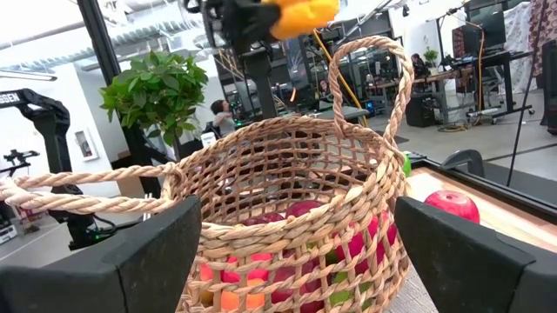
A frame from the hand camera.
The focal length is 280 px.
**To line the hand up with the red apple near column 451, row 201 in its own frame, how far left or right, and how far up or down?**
right 23.6 centimetres, down 14.0 centimetres

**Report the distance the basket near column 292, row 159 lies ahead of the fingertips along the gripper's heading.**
about 35.4 centimetres

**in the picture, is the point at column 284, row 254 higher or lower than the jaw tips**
lower

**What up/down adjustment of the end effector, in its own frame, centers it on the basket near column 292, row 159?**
down 11.4 centimetres

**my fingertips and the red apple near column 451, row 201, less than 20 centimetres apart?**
no

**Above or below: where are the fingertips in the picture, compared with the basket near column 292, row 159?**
below

